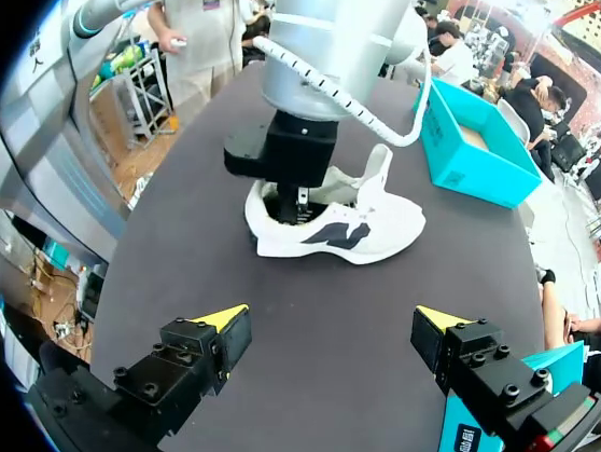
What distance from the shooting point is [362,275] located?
0.345 m

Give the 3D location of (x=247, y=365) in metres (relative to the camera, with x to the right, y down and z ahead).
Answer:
(-0.082, 0.195, 0.274)

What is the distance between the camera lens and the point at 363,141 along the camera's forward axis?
508 millimetres

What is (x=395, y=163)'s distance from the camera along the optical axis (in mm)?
477

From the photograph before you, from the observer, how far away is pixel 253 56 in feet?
4.359

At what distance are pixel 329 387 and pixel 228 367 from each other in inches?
9.84

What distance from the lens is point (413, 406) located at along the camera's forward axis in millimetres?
233

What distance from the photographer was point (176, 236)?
369mm

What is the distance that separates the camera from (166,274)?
0.334 metres

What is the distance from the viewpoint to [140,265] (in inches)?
13.29

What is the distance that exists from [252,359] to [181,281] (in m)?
0.168

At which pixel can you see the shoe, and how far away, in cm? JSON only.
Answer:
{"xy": [386, 224], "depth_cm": 32.0}

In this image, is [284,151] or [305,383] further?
[305,383]

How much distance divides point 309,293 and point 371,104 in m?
0.596

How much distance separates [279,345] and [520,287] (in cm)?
53.1

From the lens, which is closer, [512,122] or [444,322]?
[444,322]

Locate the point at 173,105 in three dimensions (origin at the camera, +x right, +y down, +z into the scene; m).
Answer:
(-0.613, -0.553, 0.833)

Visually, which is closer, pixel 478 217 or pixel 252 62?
pixel 478 217
